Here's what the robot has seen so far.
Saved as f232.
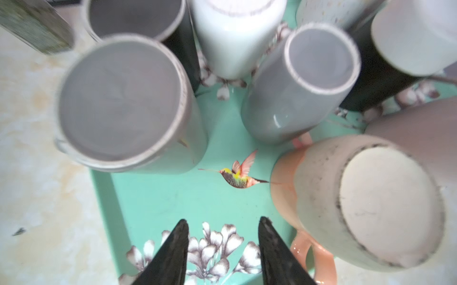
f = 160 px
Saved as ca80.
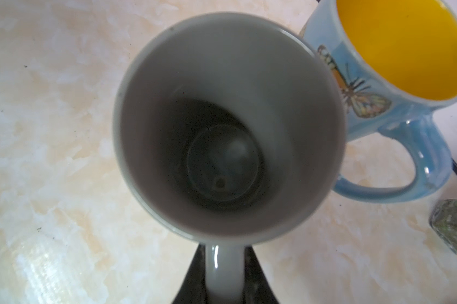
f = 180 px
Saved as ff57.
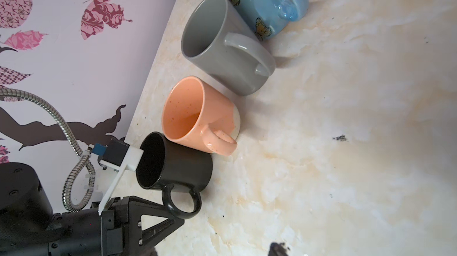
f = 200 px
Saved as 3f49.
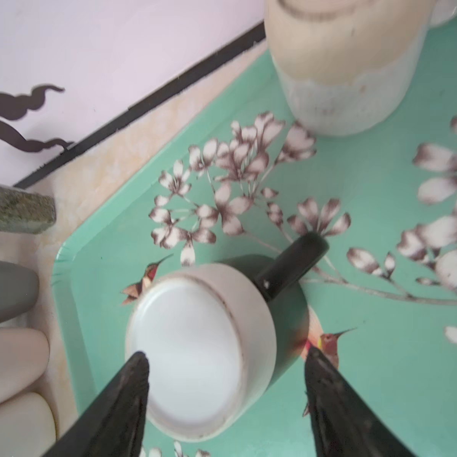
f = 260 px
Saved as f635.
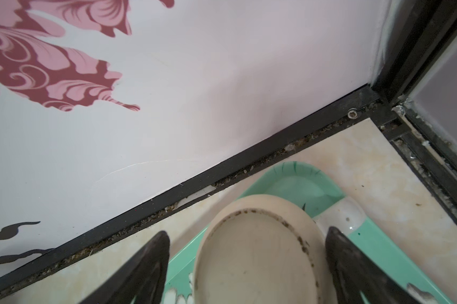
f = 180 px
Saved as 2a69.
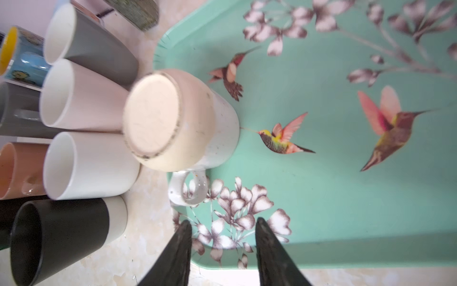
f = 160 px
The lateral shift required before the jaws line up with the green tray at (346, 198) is 0.11 metres to the right.
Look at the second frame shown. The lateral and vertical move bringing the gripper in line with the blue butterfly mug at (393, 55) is 0.12 metres to the right and 0.08 metres up.
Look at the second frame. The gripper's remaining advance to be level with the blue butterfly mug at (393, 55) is 0.07 metres.
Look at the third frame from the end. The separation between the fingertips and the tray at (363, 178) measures 0.16 metres.
